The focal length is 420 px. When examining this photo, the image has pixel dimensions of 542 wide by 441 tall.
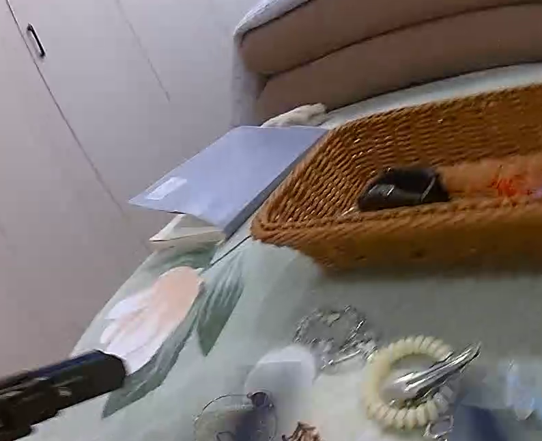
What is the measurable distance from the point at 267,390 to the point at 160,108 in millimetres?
1389

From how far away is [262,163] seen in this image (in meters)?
0.59

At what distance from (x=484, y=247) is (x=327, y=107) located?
1.959ft

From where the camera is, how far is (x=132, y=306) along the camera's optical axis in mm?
481

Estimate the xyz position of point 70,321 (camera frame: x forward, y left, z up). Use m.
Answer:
(1.123, 0.604, -0.270)

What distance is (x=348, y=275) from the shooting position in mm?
312

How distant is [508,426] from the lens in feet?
0.49

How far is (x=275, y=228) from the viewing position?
0.29 metres

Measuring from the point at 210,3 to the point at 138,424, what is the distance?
5.952 feet

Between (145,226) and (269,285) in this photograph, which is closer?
(269,285)

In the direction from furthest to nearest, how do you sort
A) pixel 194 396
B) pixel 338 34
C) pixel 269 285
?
pixel 338 34
pixel 269 285
pixel 194 396

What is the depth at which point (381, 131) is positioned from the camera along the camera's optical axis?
39.8 cm

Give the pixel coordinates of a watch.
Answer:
[402,189]

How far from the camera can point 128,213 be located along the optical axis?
52.53 inches

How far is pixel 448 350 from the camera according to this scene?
19.8 centimetres

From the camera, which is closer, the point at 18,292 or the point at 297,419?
the point at 297,419

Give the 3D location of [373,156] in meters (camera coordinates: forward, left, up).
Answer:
(0.408, -0.099, 0.064)

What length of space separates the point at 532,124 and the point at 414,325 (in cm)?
20.7
